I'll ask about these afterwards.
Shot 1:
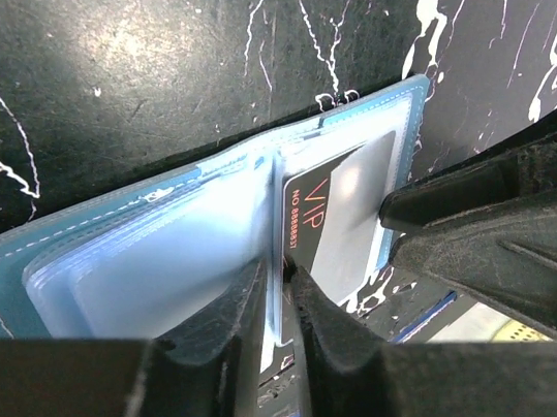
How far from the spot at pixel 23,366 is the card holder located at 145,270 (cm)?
The 3D distance between the card holder located at 145,270 and the spot at pixel 23,366 comes to 7.4 cm.
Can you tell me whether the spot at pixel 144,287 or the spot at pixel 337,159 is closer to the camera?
Of the spot at pixel 144,287 and the spot at pixel 337,159, the camera is closer to the spot at pixel 144,287.
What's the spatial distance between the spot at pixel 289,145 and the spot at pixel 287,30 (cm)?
The estimated distance from the spot at pixel 287,30 to the spot at pixel 289,145 is 3.1 cm.
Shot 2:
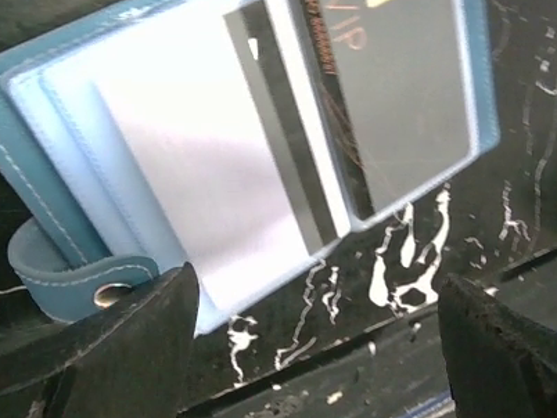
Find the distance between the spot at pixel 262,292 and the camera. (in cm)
From the viewpoint of this photo, the spot at pixel 262,292 is 18.5 cm away.
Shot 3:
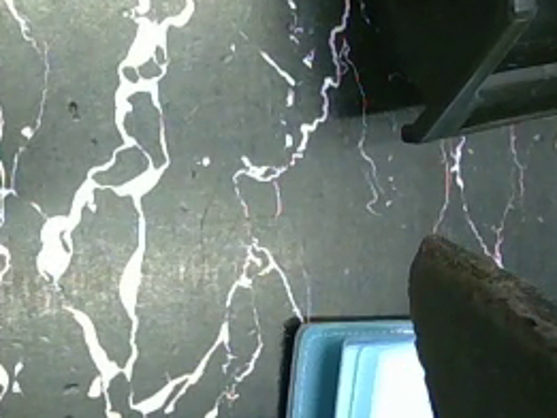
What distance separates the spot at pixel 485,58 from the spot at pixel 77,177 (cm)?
The real-world distance between the spot at pixel 485,58 and the spot at pixel 77,177 is approximately 12.9 cm.
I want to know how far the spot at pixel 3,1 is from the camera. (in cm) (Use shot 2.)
The camera sees the spot at pixel 3,1 at a depth of 12.8 cm.
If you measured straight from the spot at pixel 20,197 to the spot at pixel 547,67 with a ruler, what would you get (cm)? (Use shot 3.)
The spot at pixel 547,67 lies at a distance from the spot at pixel 20,197 of about 17.6 cm.
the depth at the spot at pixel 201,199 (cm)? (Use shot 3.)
The photo places the spot at pixel 201,199 at a depth of 28.3 cm.
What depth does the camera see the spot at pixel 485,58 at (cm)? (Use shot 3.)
From the lens, the spot at pixel 485,58 is about 24.9 cm away.
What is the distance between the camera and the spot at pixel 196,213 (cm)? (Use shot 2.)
From where the picture was taken, the spot at pixel 196,213 is about 15.8 cm away.
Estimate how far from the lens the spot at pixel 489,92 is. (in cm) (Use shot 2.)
The spot at pixel 489,92 lies at roughly 20.3 cm from the camera.
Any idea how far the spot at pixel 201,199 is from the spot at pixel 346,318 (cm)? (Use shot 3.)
The actual distance between the spot at pixel 201,199 and the spot at pixel 346,318 is close to 7.5 cm.
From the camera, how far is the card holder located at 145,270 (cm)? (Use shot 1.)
The camera's distance to the card holder located at 145,270 comes out to 10.5 cm.
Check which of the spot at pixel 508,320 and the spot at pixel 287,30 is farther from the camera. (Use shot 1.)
For the spot at pixel 508,320 versus the spot at pixel 287,30, the deeper object is the spot at pixel 508,320.
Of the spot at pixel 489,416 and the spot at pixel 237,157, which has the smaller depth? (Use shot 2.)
Checking the spot at pixel 489,416 against the spot at pixel 237,157, the one with less depth is the spot at pixel 489,416.
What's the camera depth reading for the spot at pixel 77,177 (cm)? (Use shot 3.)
Looking through the camera, the spot at pixel 77,177 is about 26.2 cm away.
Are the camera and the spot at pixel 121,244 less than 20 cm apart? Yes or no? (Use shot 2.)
yes
